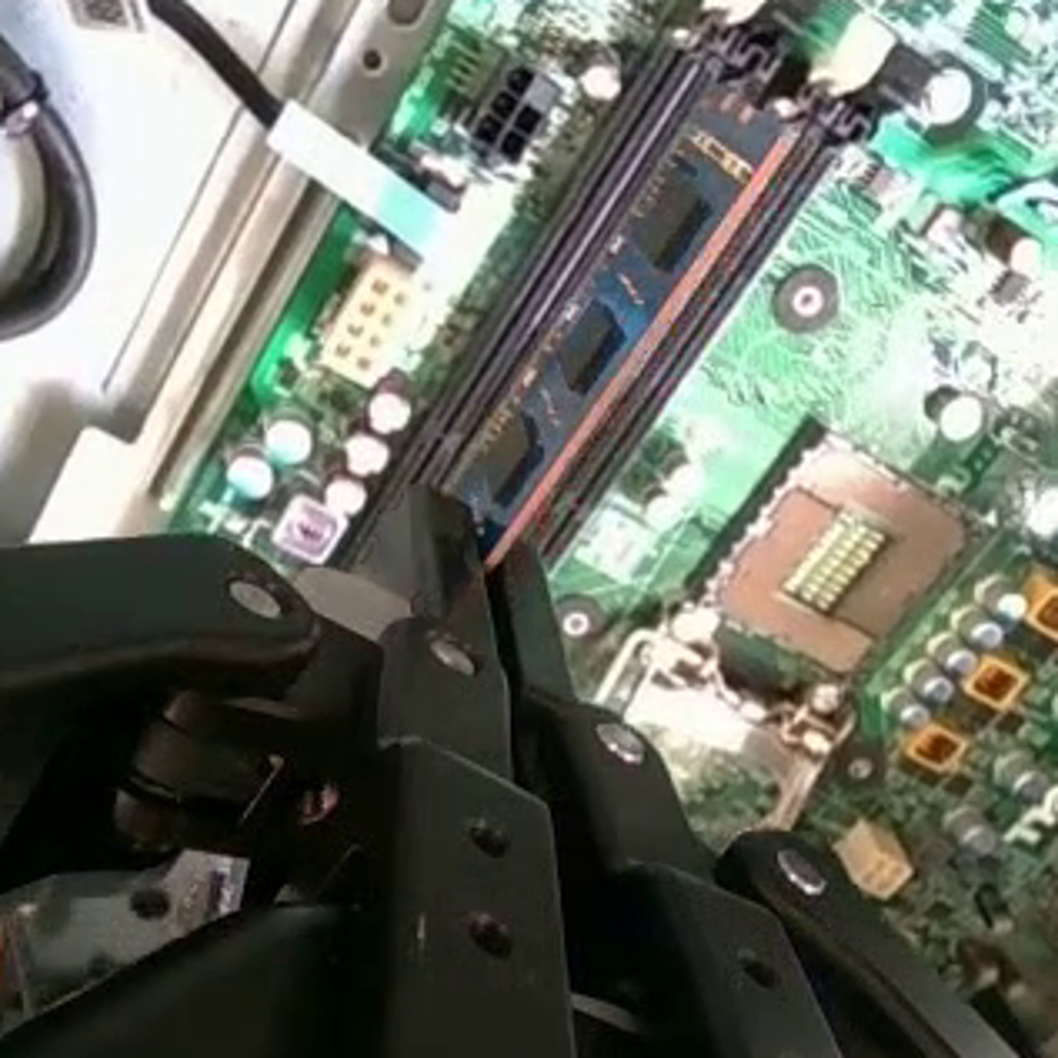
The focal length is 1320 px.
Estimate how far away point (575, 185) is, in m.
0.220
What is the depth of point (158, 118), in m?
0.229
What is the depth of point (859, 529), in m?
0.257
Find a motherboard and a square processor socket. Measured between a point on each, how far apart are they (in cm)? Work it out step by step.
Motherboard: pixel (932, 302), depth ≈ 23.6 cm
Square processor socket: pixel (846, 552), depth ≈ 25.9 cm
Gap across the image ≈ 4.5 cm
Depth gap = 25.9 − 23.6 = 2.3 cm
Straight-line distance = √(gap across the image² + depth gap²) = √(4.5² + 2.3²) = 5.1 cm
